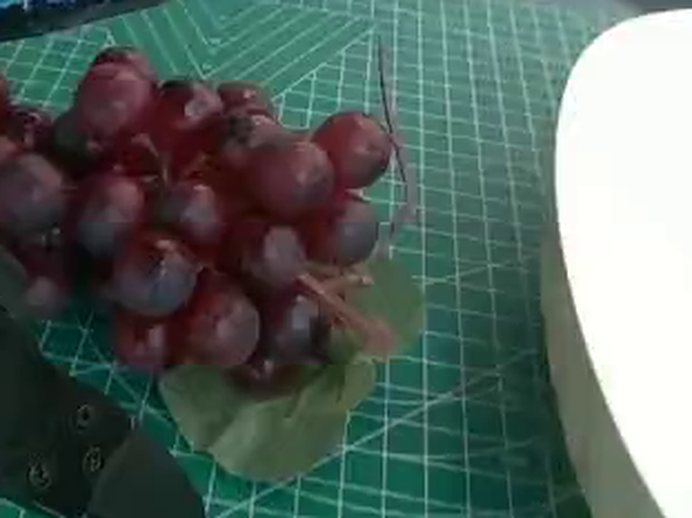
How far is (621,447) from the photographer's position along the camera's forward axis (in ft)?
0.55

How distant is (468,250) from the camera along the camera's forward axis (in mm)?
268

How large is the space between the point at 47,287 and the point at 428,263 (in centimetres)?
11.2

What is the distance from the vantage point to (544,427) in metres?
0.23

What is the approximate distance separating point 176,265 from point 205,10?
18.6 centimetres

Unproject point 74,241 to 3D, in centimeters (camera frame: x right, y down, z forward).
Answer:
(-6.2, -0.4, 19.3)

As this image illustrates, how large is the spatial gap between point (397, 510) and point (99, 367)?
77 mm

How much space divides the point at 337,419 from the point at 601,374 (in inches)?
2.70

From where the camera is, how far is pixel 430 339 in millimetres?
241

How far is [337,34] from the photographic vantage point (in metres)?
0.34

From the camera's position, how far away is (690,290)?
0.854 feet

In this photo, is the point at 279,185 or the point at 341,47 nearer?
the point at 279,185

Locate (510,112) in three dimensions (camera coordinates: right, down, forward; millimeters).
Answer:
(59, -54, 326)

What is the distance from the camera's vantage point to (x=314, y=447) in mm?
208

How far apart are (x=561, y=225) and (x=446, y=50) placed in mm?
176

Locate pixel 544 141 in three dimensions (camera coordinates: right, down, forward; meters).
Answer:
(0.069, -0.042, 0.317)

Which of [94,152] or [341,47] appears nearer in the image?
[94,152]

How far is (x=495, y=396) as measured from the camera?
0.759 feet

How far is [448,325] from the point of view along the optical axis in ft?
0.80

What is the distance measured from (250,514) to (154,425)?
31 mm
